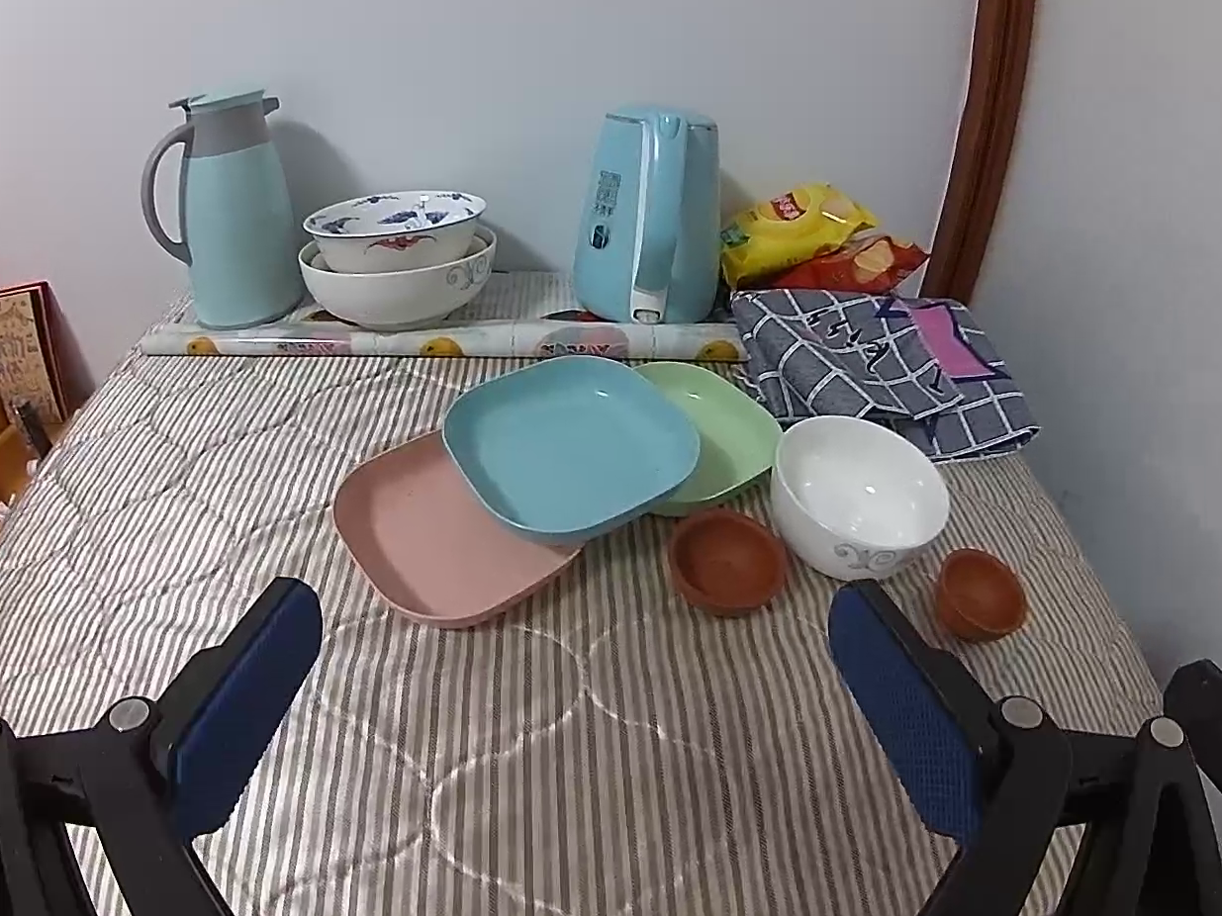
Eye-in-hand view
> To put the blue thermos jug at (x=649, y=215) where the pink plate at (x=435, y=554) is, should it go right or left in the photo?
left
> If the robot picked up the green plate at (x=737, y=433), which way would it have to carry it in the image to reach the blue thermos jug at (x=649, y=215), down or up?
up
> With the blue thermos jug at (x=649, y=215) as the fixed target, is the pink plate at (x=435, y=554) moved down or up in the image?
up
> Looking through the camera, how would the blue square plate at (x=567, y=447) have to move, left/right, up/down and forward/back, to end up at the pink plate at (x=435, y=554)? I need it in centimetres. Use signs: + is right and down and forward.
-8.0, 6.4, -3.2
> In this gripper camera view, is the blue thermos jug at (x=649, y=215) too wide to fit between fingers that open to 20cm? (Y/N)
N
